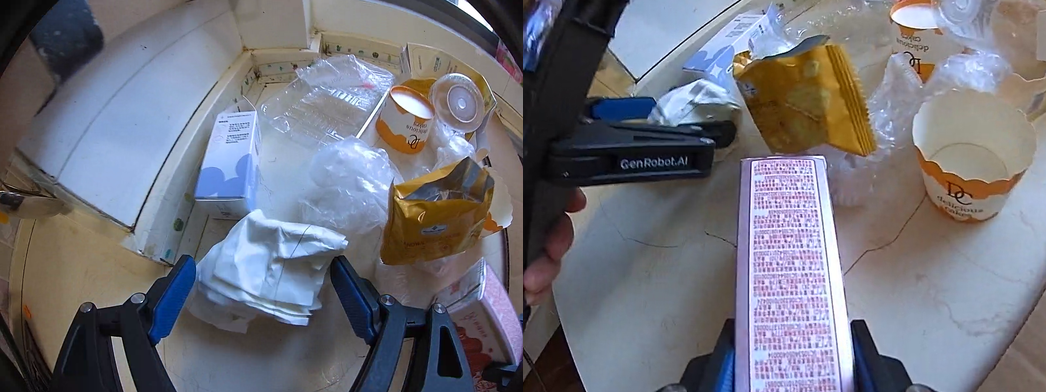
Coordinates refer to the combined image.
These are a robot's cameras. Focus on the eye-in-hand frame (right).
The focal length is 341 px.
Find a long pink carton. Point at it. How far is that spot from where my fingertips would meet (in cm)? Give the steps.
Where the fingertips would meet: pixel (797, 333), depth ≈ 12.9 cm
Long pink carton: pixel (794, 280), depth ≈ 11.0 cm
Forward = object depth - fingertip depth = 11.0 - 12.9 = -1.9 cm
Right of the fingertips ≈ -0.1 cm
Down from the fingertips ≈ -2.3 cm
Distance = √(forward² + right² + down²) = √((-1.9)² + (-0.1)² + (-2.3)²) = 3.0 cm
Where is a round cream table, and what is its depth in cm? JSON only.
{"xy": [660, 280], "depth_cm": 21.1}
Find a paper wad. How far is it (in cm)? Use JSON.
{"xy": [694, 102], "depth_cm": 22.0}
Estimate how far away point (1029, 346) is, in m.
0.119
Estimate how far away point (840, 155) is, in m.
0.170
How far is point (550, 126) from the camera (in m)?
0.107
